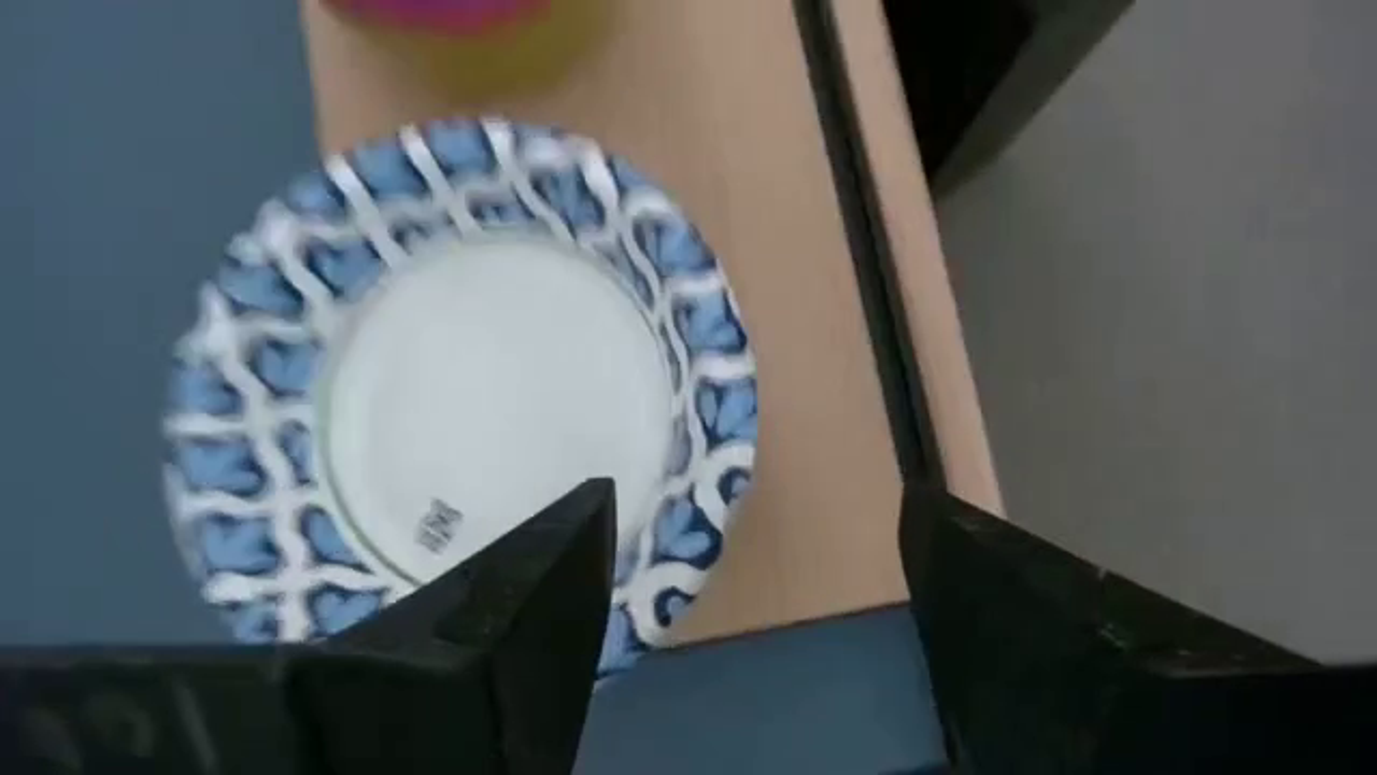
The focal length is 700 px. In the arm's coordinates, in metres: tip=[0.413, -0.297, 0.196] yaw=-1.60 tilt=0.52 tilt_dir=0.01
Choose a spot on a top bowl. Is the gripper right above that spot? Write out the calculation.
Top bowl: pixel (465, 388)
Spot straight below the gripper: (740, 507)
Gap right in the image ≈ -0.094 m
Gap up in the image ≈ 0.040 m
Image right, in the arm's axes = (cos(yaw), sin(yaw)) = (cos(-1.60), sin(-1.60)) = (-0.029, -1.000)
Image up, in the arm's axes = (-sin(yaw), cos(yaw)) = (1.000, -0.029)
Move = gap right * image right + gap up * image up = -0.094 * (-0.029, -1.000) + 0.040 * (1.000, -0.029) = (0.043, 0.093) m
New position = tip + move = (0.413, -0.297) + (0.043, 0.093) = (0.456, -0.204) m
Length of the move = sqrt(0.043^2 + 0.093^2) = 0.102 m
Lined up (within 0.02 m)? 0.102 >= 0.02, so no
